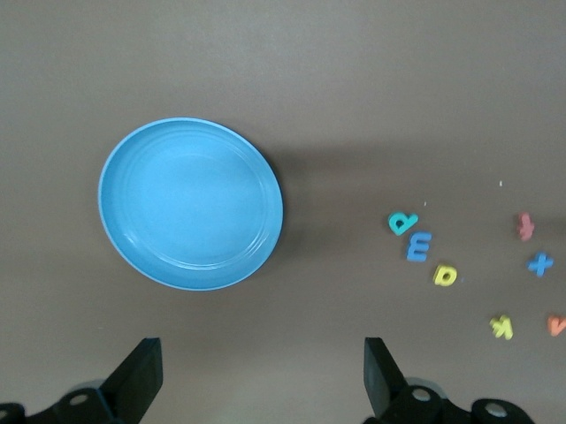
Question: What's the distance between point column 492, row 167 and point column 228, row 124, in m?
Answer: 0.30

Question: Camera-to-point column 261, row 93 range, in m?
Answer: 0.35

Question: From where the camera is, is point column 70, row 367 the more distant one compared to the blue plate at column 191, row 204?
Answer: Yes

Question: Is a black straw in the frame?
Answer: No

